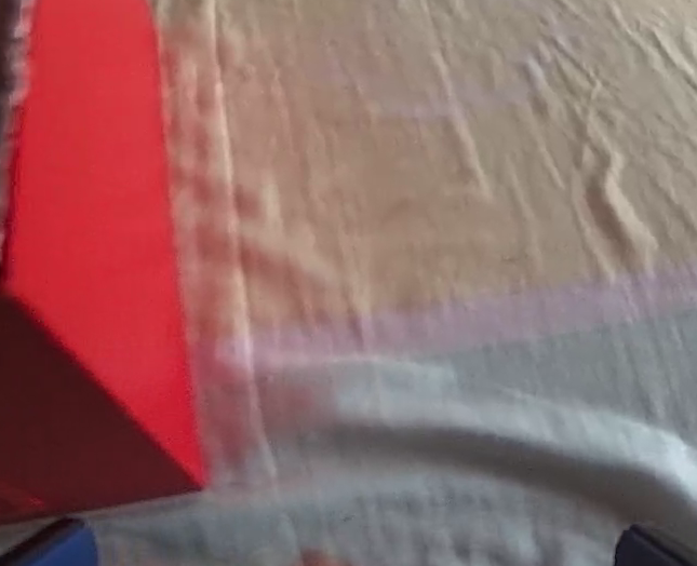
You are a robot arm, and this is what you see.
What's the distance between the point at x=483, y=481 and the red box located at x=80, y=220? A rough figure will do. Not visible? Then just say 'absent'.
=> 5 inches.
